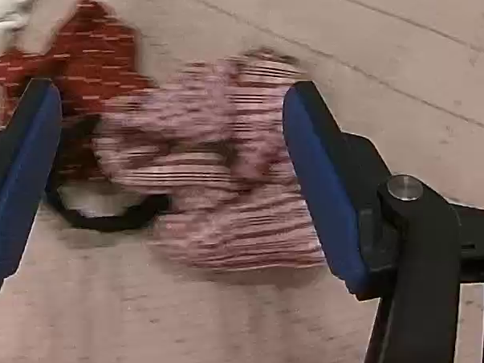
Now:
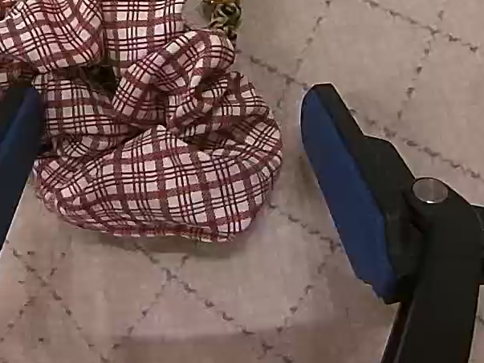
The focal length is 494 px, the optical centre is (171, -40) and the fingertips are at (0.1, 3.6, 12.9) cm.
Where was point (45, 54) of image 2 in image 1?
[190, 133]
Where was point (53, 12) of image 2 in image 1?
[196, 103]
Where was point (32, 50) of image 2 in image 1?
[180, 130]
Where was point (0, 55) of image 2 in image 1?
[150, 132]
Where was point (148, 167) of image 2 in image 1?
[264, 213]
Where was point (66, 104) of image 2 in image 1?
[188, 163]
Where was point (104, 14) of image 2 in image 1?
[234, 106]
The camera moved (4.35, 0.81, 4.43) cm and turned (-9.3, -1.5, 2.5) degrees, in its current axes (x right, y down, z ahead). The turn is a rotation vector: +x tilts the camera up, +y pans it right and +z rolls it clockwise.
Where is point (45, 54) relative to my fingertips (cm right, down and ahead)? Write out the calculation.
Same point in image 1: (190, 133)
Lens distortion: small
Without the rotation = (190, 133) rotated by (9.3, 1.5, -2.5) degrees = (207, 46)
Parallax in x = 207 - 45 = 162 px
Pixels from centre = 207 - 171 = 36 px
Depth = (focal length * move right - pixels from centre * move ahead) / parallax = (494 * 4.35 - 36 * 4.43) / 162 = (2148.9 - 159.48) / 162 = 1989.42 / 162 = 12.3 cm
Right of the camera ≈ -3.3 cm
Down from the camera ≈ 2.4 cm
From the fingertips = (right, down, depth) - fingertips = (-3.3, 2.4, 12.3) - (0.1, 3.6, 12.9) = (-3.4, -1.2, -0.6) cm
Between the fingers? maybe
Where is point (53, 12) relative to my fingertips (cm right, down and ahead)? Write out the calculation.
Same point in image 1: (196, 103)
Lens distortion: small
Without the rotation = (196, 103) rotated by (9.3, 1.5, -2.5) degrees = (212, 18)
Parallax in x = 212 - 53 = 159 px
Pixels from centre = 212 - 171 = 41 px
Depth = (focal length * move right - pixels from centre * move ahead) / parallax = (494 * 4.35 - 41 * 4.43) / 159 = (2148.9 - 181.63) / 159 = 1967.27 / 159 = 12.4 cm
Right of the camera = (x - centre x) * depth / focal length = (53 - 171) * 12.4 / 494 = -3.0 cm
Down from the camera = (y - centre y) * depth / focal length = (12 - (-40)) * 12.4 / 494 = 1.3 cm
From the fingertips = (right, down, depth) - fingertips = (-3.0, 1.3, 12.4) - (0.1, 3.6, 12.9) = (-3.1, -2.3, -0.5) cm
Between the fingers? no
